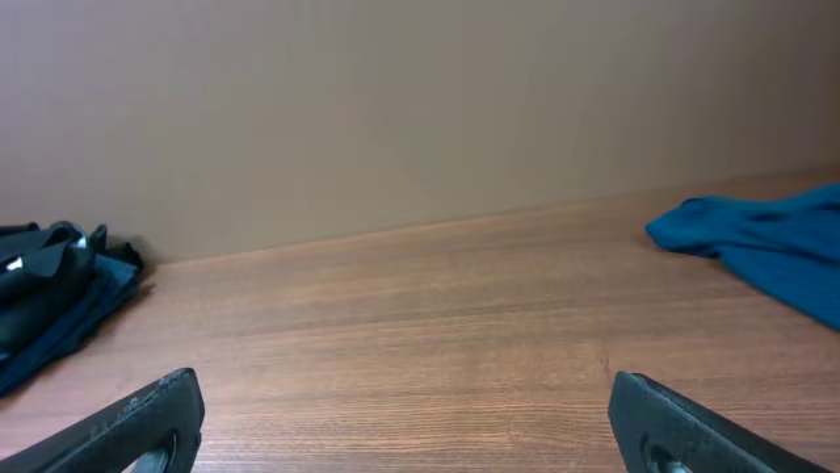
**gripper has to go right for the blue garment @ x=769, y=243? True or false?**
true

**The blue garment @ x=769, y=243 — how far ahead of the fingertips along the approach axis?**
28.8 centimetres

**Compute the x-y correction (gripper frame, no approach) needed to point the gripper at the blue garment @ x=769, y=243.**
right by 33.0 centimetres, down by 10.1 centimetres

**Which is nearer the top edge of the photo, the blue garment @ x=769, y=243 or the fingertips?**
the blue garment @ x=769, y=243

